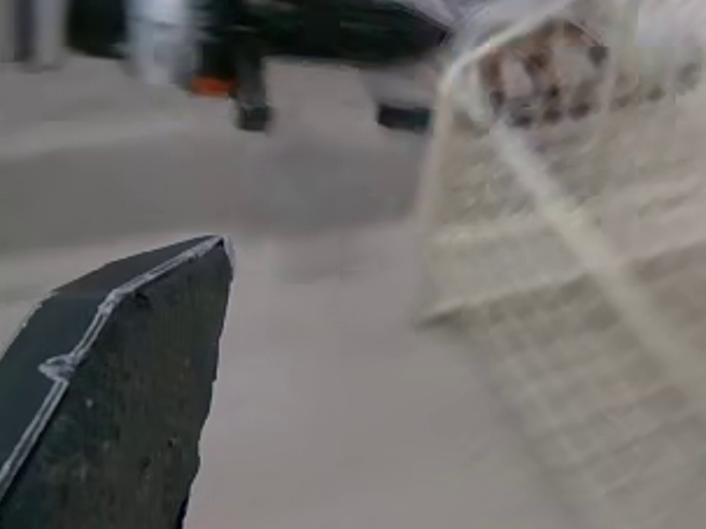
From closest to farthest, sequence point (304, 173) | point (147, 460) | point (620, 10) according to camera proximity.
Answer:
point (147, 460) < point (620, 10) < point (304, 173)

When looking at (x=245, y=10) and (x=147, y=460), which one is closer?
(x=147, y=460)

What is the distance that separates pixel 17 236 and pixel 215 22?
0.351ft

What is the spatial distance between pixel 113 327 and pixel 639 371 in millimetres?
278

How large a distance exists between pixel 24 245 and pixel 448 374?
16.1cm

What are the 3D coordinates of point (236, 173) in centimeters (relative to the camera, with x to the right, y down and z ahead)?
(-4.7, -3.8, 38.5)

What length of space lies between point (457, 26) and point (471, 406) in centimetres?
14.9

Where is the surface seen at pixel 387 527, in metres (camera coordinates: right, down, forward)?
(0.011, 0.077, 0.281)

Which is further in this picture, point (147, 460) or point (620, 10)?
point (620, 10)

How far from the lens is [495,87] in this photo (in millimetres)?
282

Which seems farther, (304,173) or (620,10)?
(304,173)

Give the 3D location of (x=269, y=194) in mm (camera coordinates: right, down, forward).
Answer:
(-33, -29, 377)

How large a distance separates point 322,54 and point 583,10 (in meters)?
0.116

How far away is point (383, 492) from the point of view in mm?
289

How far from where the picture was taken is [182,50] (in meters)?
0.331

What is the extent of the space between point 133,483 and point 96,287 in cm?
1.7

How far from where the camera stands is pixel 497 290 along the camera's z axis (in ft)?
1.143

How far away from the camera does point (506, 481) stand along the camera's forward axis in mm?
294

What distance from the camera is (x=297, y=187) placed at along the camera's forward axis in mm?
381

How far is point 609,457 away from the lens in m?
0.301

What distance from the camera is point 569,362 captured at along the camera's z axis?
0.327m

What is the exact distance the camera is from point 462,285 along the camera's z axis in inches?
13.74

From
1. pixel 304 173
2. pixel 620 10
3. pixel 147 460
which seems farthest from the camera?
pixel 304 173
